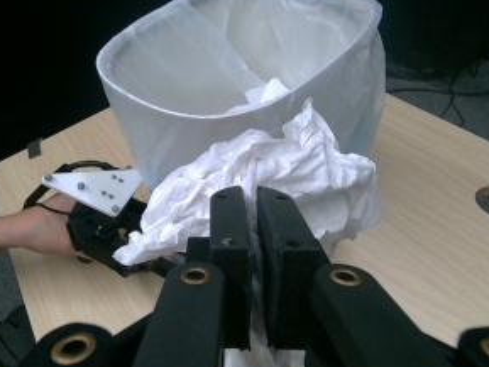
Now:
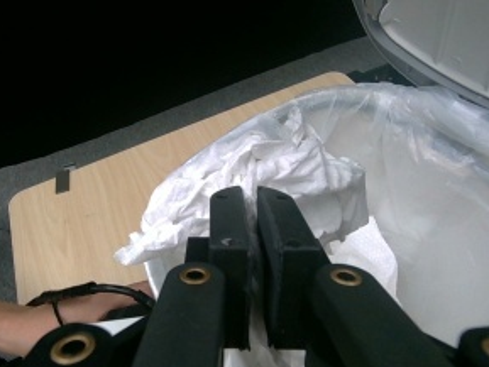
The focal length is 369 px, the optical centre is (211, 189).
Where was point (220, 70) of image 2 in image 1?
hidden
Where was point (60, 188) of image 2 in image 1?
[32, 154]
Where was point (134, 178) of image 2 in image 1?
[98, 136]
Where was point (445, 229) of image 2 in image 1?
[321, 62]
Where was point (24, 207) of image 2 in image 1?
[2, 174]
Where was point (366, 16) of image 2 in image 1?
out of view
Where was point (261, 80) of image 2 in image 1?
hidden
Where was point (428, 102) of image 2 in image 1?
out of view
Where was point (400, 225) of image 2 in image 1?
[296, 77]
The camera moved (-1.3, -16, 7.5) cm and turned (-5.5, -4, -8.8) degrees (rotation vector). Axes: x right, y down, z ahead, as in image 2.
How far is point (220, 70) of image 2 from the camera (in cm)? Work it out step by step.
Same point in image 1: hidden, so can't triangulate
Estimated depth ~ 136.6 cm
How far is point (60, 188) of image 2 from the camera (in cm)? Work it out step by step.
Same point in image 1: (32, 154)
Lens distortion: small
Without the rotation = (32, 154) rotated by (5.5, 4, 8.8) degrees = (70, 95)
Shift in y = 95 - 188 = -93 px
Pixels from centre = 95 - 189 = -94 px
Depth = (focal length * move down - pixels from centre * move ahead) / shift = (369 * (-16) - (-94) * 7.5) / (-93) = (-5904 - (-705)) / (-93) = -5199 / (-93) = 55.9 cm
